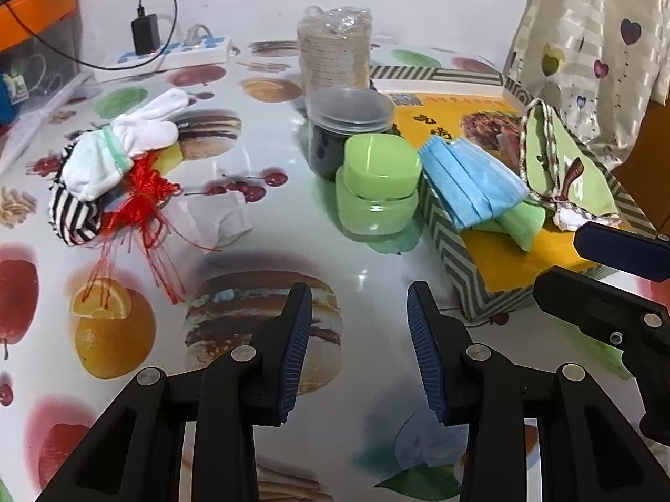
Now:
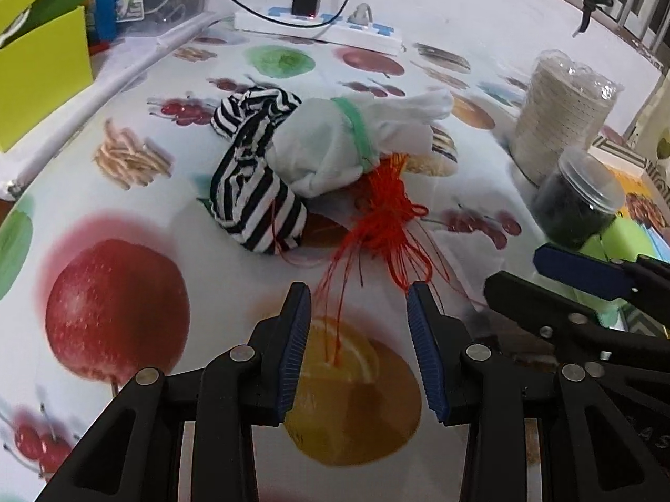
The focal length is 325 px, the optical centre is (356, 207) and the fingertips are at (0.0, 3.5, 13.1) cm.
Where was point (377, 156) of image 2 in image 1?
[128, 158]
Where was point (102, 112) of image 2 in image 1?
[0, 183]
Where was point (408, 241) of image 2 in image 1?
[156, 213]
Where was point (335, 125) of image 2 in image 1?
[93, 147]
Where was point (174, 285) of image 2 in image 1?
[33, 278]
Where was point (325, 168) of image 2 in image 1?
[93, 178]
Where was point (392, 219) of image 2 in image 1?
[144, 200]
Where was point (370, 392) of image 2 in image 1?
[124, 324]
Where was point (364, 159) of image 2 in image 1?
[117, 163]
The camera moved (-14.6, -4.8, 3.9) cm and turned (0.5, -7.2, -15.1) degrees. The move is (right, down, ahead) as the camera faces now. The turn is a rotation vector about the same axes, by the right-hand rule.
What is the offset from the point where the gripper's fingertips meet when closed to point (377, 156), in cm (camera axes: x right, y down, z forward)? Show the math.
In image 1: (128, 158)
Lens distortion: too large to triangulate
Depth by eye ~ 18.5 cm
Right of the camera = (x - centre x) * depth / focal length = (377 - 356) * 18.5 / 325 = 1.2 cm
Down from the camera = (y - centre y) * depth / focal length = (156 - 207) * 18.5 / 325 = -2.9 cm
From the fingertips = (right, down, depth) - fingertips = (1.2, -2.9, 18.5) - (0.0, 3.5, 13.1) = (1.2, -6.4, 5.4) cm
Is that point where the fingertips would close? no
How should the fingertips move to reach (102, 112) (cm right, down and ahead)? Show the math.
In image 1: (0, 183)
Lens distortion: too large to triangulate
Depth by eye ~ 20.8 cm
Right of the camera ~ -22.0 cm
Down from the camera ~ -8.2 cm
From the fingertips = (right, down, depth) - fingertips = (-22.0, -8.2, 20.8) - (0.0, 3.5, 13.1) = (-22.0, -11.7, 7.7) cm
Is that point where the fingertips would close? no
